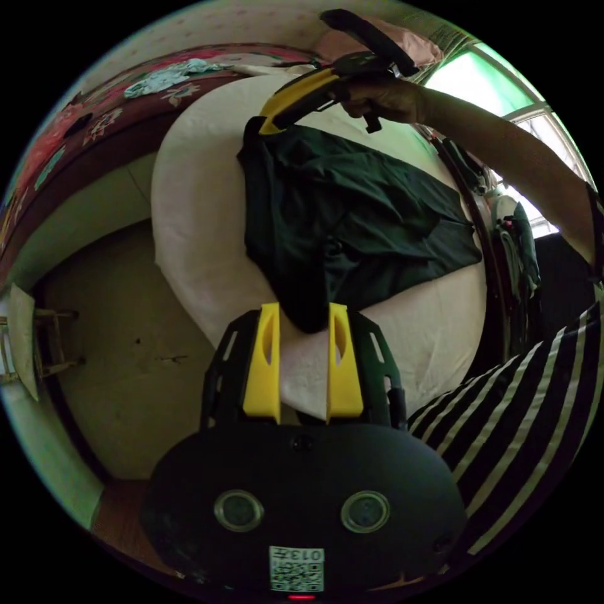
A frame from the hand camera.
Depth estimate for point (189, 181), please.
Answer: 149 millimetres
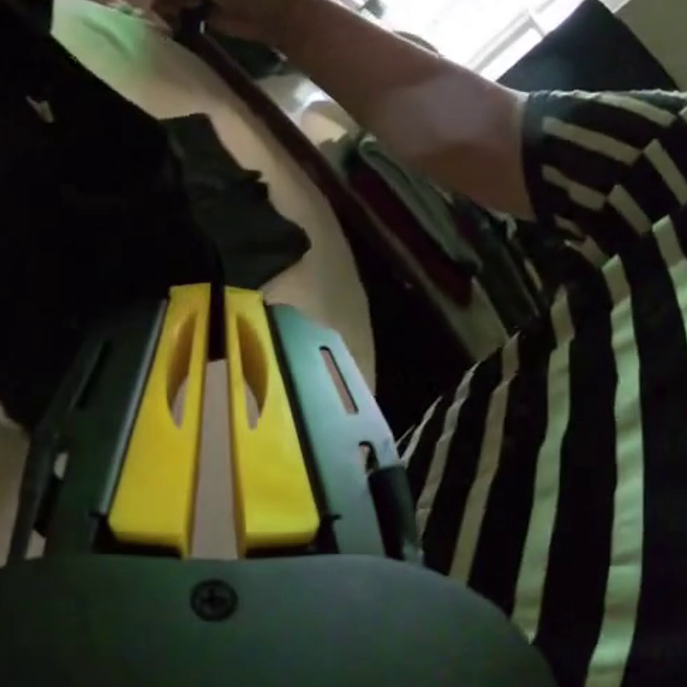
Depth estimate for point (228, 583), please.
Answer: 50 millimetres
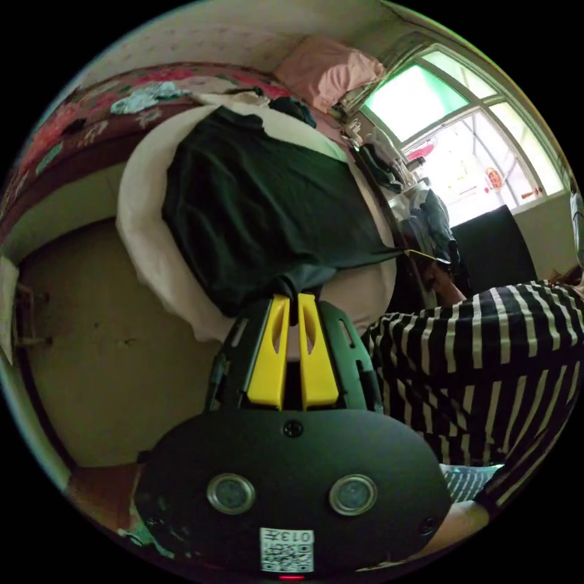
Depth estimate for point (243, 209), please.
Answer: 335 millimetres
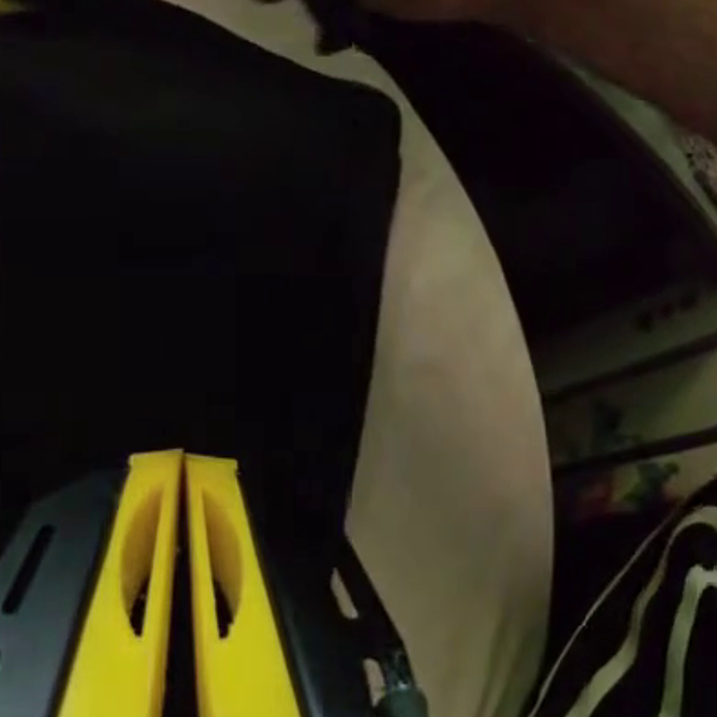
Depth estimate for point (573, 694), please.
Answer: 267 millimetres
